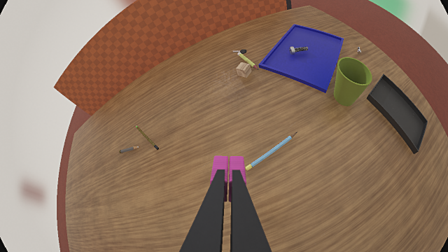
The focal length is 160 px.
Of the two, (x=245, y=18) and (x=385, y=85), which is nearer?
(x=385, y=85)

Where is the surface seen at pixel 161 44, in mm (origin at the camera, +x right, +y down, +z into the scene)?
(-333, -428, 694)

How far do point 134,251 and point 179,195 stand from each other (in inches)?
8.30

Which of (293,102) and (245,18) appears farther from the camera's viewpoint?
(245,18)

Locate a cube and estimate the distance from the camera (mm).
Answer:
(244, 69), 362 mm

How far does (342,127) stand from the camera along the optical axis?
0.816ft

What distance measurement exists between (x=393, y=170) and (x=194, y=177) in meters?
0.417

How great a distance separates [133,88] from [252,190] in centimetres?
58.5

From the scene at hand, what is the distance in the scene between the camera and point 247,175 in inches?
10.67

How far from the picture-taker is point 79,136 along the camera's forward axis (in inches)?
23.16

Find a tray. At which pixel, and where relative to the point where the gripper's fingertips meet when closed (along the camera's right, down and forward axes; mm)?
(308, 62), offset (218, -198, 234)

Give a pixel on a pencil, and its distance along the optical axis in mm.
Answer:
(270, 152), 271 mm

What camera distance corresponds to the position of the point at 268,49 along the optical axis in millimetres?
413

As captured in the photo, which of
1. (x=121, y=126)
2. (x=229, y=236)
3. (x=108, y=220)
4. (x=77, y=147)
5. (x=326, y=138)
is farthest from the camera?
(x=77, y=147)

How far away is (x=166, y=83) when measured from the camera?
1.579 ft

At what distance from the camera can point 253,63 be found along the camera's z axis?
385mm

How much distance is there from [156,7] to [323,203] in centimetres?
89.6

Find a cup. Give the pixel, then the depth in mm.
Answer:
(348, 88), 216 mm

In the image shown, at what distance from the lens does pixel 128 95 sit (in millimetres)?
544

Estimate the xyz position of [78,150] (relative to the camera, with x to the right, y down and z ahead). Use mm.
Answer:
(-726, 124, 530)

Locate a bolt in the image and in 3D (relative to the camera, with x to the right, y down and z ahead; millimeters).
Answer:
[298, 49], at (201, -207, 356)

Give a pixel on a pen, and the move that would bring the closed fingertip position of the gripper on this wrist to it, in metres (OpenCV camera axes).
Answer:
[147,138], offset (-0.210, 0.004, 0.274)

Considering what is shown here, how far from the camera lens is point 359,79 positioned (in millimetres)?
228
